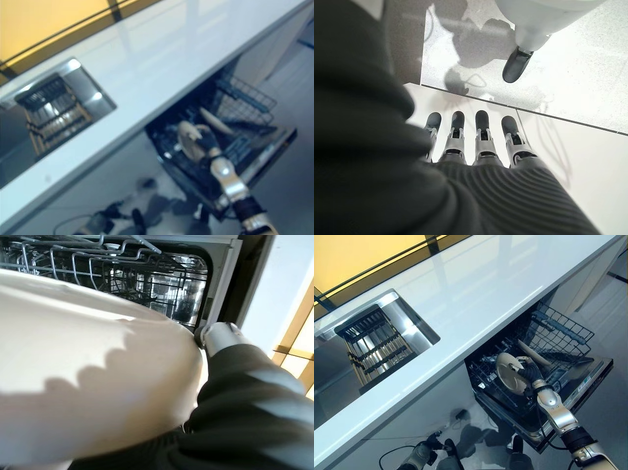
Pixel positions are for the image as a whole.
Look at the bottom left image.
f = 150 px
Prompt: If I'm looking through this camera, how far away is the point at (242, 325)?
Response: It's 17.5 cm away.

